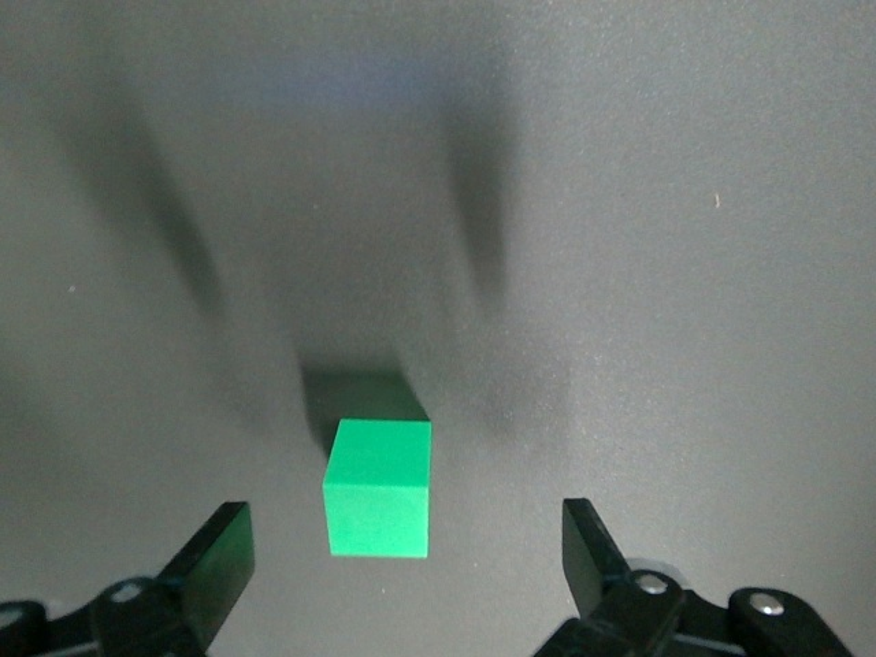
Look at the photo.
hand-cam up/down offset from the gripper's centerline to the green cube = up by 1.1 cm
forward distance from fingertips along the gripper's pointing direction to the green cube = 0.9 cm
